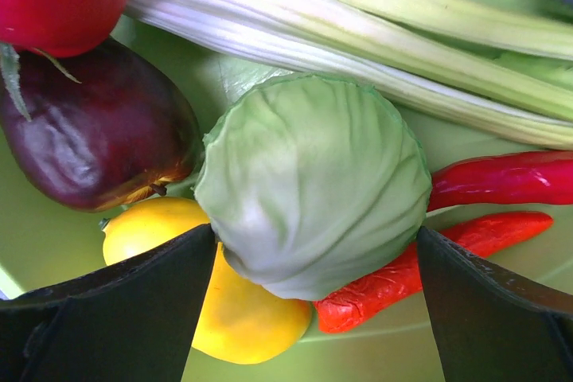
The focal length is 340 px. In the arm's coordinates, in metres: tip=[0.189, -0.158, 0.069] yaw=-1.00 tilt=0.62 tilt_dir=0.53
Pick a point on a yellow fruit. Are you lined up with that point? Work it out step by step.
Yellow fruit: at (241, 319)
Spot straight below the gripper: (316, 233)
Error right in the picture ≈ -0.037 m
Error up in the picture ≈ -0.051 m
Picture right, in the arm's axes = (cos(yaw), sin(yaw)) = (cos(-1.00), sin(-1.00)) = (0.540, -0.841)
Picture up, in the arm's axes = (-sin(yaw), cos(yaw)) = (0.841, 0.540)
Move = error right · picture right + error up · picture up = -0.037 · (0.540, -0.841) + (-0.051) · (0.841, 0.540) = (-0.063, 0.004) m
New position = tip + move = (0.189, -0.158) + (-0.063, 0.004) = (0.126, -0.154) m
Length of the move = √((-0.063)² + 0.004²) = 0.063 m
Lined up (within 0.02 m)? 0.063 ≥ 0.02, so no
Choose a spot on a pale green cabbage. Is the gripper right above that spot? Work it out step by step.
Pale green cabbage: at (312, 183)
Spot straight below the gripper: (316, 233)
Error right in the picture ≈ 0.000 m
Error up in the picture ≈ 0.029 m
Picture right, in the arm's axes = (cos(yaw), sin(yaw)) = (cos(-1.00), sin(-1.00)) = (0.540, -0.841)
Picture up, in the arm's axes = (-sin(yaw), cos(yaw)) = (0.841, 0.540)
Move = error right · picture right + error up · picture up = 0.000 · (0.540, -0.841) + 0.029 · (0.841, 0.540) = (0.024, 0.016) m
New position = tip + move = (0.189, -0.158) + (0.024, 0.016) = (0.213, -0.142) m
Length of the move = √(0.024² + 0.016²) = 0.029 m
Lined up (within 0.02 m)? 0.029 ≥ 0.02, so no
